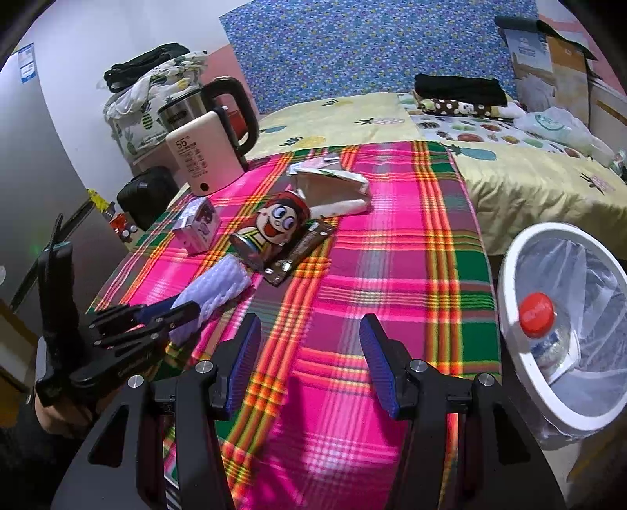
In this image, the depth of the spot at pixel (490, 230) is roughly 446 mm.
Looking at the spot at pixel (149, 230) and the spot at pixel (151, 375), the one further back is the spot at pixel (149, 230).
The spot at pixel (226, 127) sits 413 mm from the camera.
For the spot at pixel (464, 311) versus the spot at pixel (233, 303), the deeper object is the spot at pixel (233, 303).
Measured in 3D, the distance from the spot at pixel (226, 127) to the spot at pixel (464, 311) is 489 mm.
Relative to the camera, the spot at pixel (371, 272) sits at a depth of 216 mm.
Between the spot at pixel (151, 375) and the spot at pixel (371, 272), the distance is 247 mm.
